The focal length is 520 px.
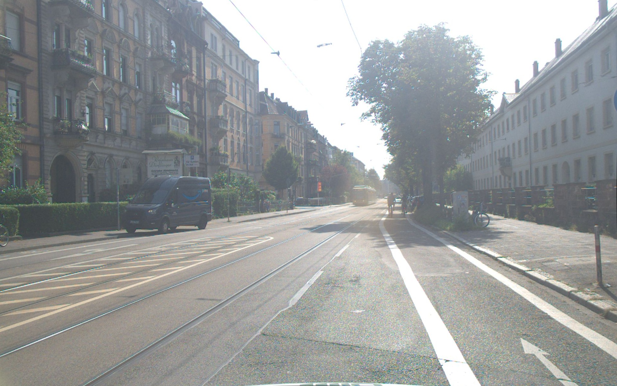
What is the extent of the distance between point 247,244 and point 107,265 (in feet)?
17.8

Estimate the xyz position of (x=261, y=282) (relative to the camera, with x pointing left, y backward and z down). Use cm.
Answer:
(94, -925, 157)

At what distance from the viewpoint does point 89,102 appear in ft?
112

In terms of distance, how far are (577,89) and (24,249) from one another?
112 ft

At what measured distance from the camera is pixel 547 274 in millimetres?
9648

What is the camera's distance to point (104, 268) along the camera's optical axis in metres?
11.8

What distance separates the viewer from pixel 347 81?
37.9 meters

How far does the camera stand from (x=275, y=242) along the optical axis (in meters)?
17.5

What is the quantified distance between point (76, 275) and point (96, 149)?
26030 millimetres

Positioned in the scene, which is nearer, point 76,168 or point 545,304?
point 545,304

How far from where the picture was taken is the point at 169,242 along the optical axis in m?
18.1

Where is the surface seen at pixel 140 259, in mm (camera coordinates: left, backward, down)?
(4535, -13620, 1728)

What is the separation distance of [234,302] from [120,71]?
34.3m

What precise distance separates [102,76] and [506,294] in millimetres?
33536

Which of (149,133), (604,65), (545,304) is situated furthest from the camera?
(149,133)

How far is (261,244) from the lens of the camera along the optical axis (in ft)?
55.8

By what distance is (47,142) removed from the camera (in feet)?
96.7

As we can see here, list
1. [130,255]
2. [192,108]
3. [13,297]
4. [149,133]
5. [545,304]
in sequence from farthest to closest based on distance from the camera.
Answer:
1. [192,108]
2. [149,133]
3. [130,255]
4. [13,297]
5. [545,304]

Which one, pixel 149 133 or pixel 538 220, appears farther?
pixel 149 133

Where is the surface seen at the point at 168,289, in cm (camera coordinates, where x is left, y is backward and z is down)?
(249, -889, 162)

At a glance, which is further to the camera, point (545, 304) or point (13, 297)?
point (13, 297)

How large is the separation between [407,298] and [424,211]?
24.2 metres

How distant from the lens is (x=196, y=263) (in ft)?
40.4
